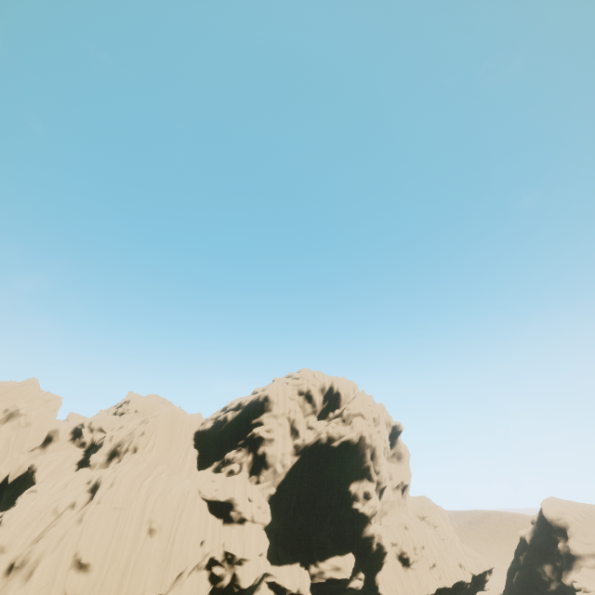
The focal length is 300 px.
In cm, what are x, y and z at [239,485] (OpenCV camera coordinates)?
(-791, 2563, 4050)

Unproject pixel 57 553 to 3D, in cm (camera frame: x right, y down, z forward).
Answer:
(-2144, 2286, 2655)

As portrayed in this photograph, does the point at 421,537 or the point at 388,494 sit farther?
the point at 388,494

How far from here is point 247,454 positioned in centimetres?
4428

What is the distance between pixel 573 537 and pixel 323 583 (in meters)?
76.5

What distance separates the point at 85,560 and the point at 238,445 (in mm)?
21325

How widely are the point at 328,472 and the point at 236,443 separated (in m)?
16.0

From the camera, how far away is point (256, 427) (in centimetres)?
4734

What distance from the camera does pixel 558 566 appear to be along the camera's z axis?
75.4m

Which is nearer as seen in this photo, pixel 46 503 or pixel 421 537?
pixel 46 503

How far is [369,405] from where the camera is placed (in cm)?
5659

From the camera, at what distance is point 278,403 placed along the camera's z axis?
4953 centimetres

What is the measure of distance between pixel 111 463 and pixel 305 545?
3216 centimetres

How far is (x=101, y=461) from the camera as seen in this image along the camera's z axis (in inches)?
1614

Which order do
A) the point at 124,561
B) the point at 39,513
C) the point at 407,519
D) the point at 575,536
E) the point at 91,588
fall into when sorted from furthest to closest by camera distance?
the point at 575,536 → the point at 407,519 → the point at 39,513 → the point at 124,561 → the point at 91,588

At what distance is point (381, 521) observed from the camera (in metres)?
58.5

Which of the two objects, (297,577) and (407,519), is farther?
(407,519)

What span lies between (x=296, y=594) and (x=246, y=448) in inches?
786

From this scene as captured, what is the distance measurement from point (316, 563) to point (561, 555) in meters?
76.8

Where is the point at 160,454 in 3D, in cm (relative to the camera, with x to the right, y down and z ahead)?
(-1943, 2220, 4216)

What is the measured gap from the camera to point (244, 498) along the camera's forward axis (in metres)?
39.6

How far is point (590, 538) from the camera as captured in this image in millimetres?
73875

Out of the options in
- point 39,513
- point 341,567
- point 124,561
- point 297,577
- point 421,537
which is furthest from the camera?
point 421,537
